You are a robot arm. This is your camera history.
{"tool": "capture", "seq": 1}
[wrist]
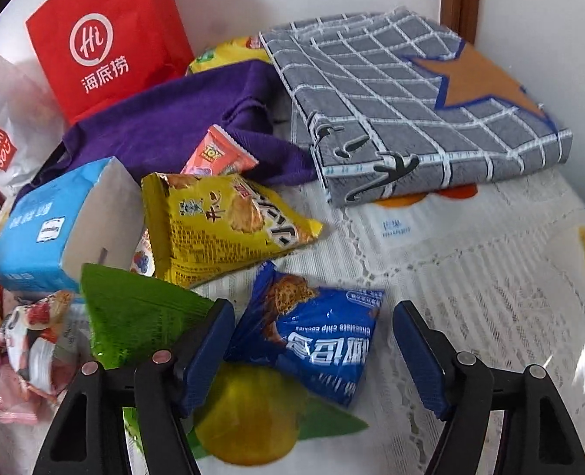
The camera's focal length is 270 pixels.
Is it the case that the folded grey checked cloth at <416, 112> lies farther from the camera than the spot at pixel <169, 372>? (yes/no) yes
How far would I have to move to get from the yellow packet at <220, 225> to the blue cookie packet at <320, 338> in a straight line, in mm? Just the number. 64
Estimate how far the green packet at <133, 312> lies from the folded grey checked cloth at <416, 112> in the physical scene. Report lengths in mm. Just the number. 215
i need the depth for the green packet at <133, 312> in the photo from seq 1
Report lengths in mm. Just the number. 83
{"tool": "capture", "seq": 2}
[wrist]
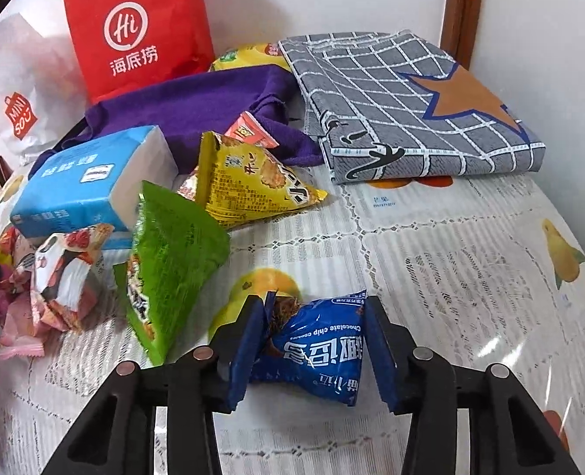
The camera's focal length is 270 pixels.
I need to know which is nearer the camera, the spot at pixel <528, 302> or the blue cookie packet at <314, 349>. blue cookie packet at <314, 349>
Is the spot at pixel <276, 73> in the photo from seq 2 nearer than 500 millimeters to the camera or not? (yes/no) yes
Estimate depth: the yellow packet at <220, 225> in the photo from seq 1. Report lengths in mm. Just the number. 116
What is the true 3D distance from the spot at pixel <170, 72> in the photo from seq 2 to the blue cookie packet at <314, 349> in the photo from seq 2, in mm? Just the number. 424
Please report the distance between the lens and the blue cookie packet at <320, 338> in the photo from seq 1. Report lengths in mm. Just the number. 102
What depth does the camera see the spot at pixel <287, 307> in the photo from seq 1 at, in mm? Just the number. 115
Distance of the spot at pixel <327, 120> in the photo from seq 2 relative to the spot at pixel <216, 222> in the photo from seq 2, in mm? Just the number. 112
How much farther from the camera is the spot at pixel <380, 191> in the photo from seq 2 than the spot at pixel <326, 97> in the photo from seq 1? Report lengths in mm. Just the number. 29
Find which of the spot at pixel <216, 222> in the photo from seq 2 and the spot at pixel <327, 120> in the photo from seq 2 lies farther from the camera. spot at pixel <327, 120> in the photo from seq 2
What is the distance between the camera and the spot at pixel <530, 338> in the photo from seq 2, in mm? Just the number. 105
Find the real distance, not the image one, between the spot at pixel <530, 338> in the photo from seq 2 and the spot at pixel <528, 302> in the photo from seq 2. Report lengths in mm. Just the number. 25
